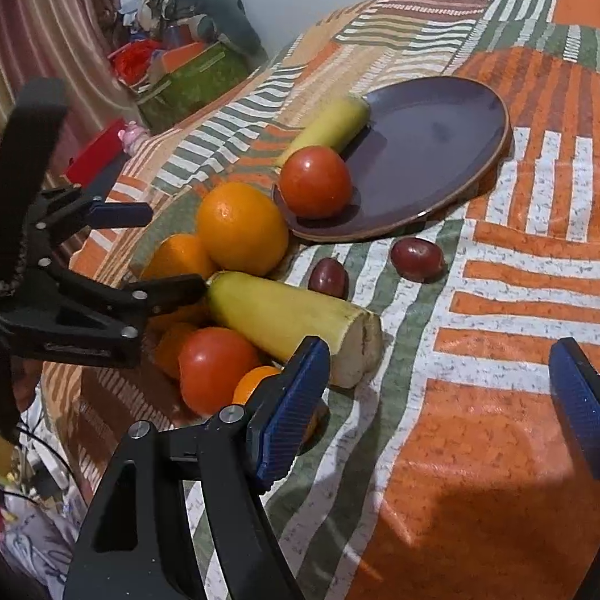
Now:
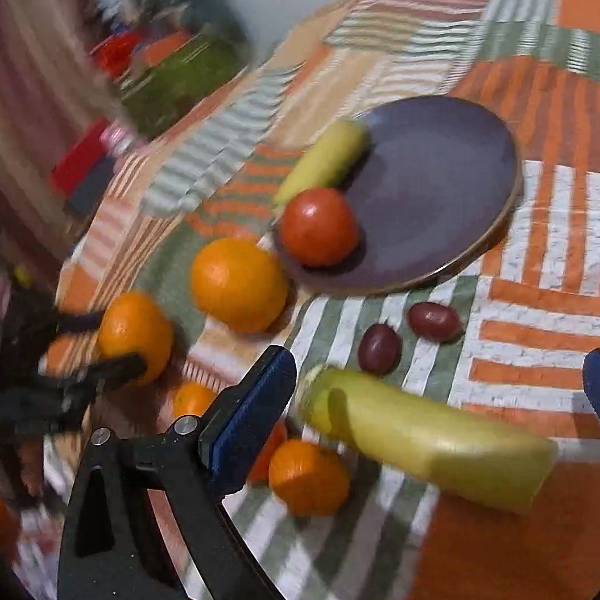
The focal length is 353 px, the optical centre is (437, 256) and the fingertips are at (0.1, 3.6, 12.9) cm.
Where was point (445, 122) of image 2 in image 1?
[440, 97]
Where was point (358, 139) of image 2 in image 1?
[358, 113]
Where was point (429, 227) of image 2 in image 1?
[418, 182]
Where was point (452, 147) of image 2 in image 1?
[445, 117]
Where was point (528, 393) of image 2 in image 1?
[511, 321]
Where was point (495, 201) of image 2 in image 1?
[482, 154]
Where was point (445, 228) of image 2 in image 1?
[433, 181]
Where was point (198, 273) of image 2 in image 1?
[207, 215]
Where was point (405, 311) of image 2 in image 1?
[390, 250]
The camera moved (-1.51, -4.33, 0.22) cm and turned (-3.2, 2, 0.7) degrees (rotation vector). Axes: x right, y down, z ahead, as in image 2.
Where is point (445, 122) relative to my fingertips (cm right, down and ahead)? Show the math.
Same point in image 1: (440, 97)
Lens distortion: too large to triangulate
Estimated depth ≈ 27.2 cm
Right of the camera ≈ 0.7 cm
Down from the camera ≈ -10.9 cm
From the fingertips = (right, down, depth) - fingertips = (0.7, -10.9, 27.2) - (0.1, 3.6, 12.9) = (0.6, -14.5, 14.3) cm
Is that point where the fingertips would close? no
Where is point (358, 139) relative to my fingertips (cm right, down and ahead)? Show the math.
Same point in image 1: (358, 113)
Lens distortion: too large to triangulate
Estimated depth ≈ 26.9 cm
Right of the camera ≈ -6.4 cm
Down from the camera ≈ -9.5 cm
From the fingertips = (right, down, depth) - fingertips = (-6.4, -9.5, 26.9) - (0.1, 3.6, 12.9) = (-6.5, -13.1, 14.0) cm
Is that point where the fingertips would close? no
